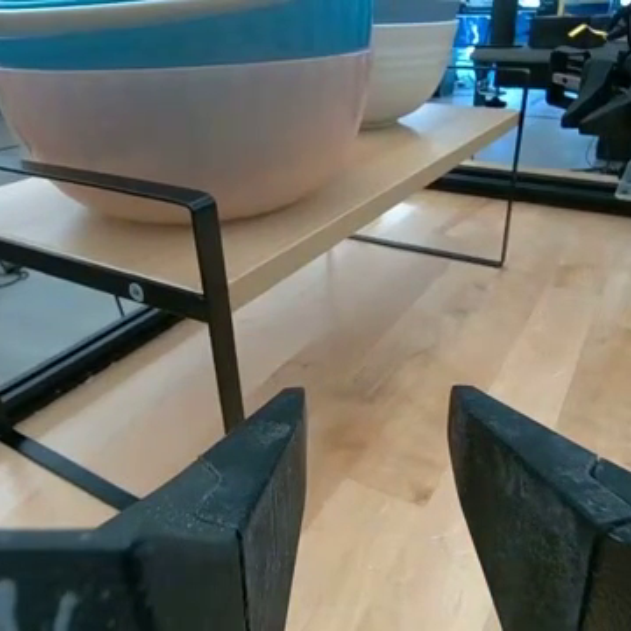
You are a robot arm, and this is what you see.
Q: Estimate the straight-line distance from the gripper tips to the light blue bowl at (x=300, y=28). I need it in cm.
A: 16.0
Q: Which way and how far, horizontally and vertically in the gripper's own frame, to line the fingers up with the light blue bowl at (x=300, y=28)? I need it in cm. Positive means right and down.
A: (-2.2, -8.5)
